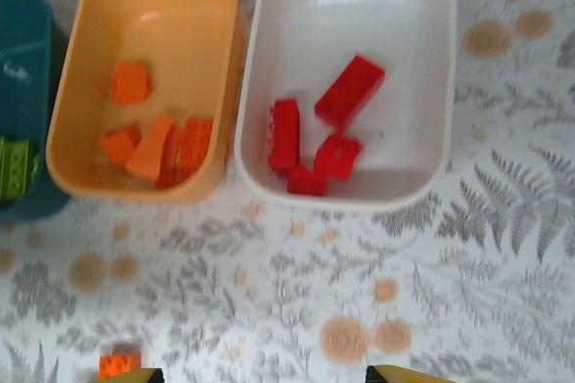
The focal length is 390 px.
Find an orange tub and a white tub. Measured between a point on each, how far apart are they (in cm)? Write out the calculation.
Orange tub: at (189, 42), depth ≈ 41.4 cm
White tub: at (303, 40), depth ≈ 38.6 cm
Gap across the image ≈ 12.0 cm
Depth gap = 41.4 - 38.6 = 2.8 cm
Distance = sqrt(gap across the image^2 + depth gap^2) = sqrt(12.0^2 + 2.8^2) = 12.3 cm
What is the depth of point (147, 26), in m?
0.425
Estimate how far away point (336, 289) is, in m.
0.339
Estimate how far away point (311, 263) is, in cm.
34.8
